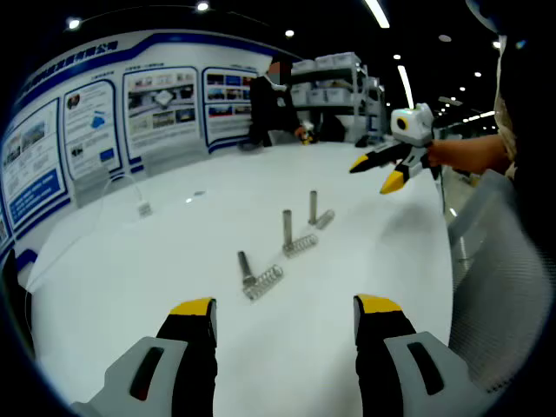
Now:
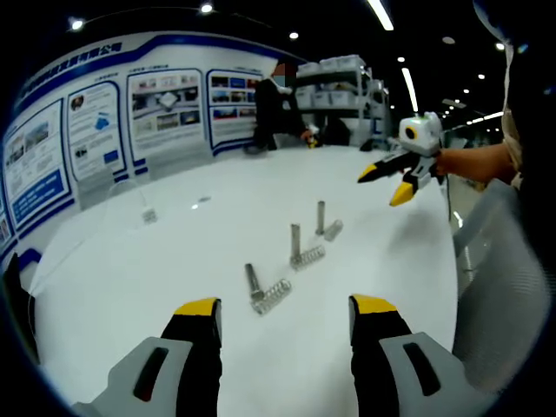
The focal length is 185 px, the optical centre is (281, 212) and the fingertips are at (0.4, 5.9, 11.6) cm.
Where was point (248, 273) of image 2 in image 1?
[241, 260]
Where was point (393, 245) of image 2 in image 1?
[387, 234]
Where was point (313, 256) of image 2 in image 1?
[305, 244]
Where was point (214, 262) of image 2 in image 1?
[207, 252]
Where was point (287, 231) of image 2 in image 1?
[280, 218]
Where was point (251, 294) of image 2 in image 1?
[243, 281]
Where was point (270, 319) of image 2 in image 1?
[262, 305]
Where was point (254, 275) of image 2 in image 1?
[246, 263]
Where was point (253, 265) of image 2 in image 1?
[246, 252]
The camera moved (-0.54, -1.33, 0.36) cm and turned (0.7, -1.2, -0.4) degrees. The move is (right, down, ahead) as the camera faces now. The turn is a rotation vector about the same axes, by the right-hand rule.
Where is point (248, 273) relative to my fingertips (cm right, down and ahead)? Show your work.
In image 1: (241, 260)
Lens distortion: too large to triangulate
Estimated depth ≈ 17.4 cm
Right of the camera ≈ -3.2 cm
Down from the camera ≈ 6.0 cm
From the fingertips = (right, down, depth) − fingertips = (-3.2, 6.0, 17.4) − (0.4, 5.9, 11.6) = (-3.6, 0.1, 5.8) cm
Between the fingers? no
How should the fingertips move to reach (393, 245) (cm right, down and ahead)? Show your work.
In image 1: (387, 234)
Lens distortion: too large to triangulate
Estimated depth ≈ 26.5 cm
Right of the camera ≈ 18.9 cm
Down from the camera ≈ 5.5 cm
From the fingertips = (right, down, depth) − fingertips = (18.9, 5.5, 26.5) − (0.4, 5.9, 11.6) = (18.5, -0.4, 14.9) cm
Between the fingers? no
